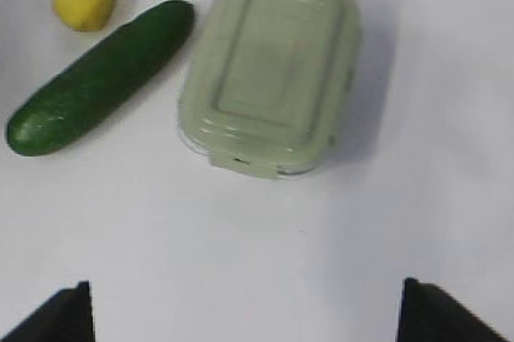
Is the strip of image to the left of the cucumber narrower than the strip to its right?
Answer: yes
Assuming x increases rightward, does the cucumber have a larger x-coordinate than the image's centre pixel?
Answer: no
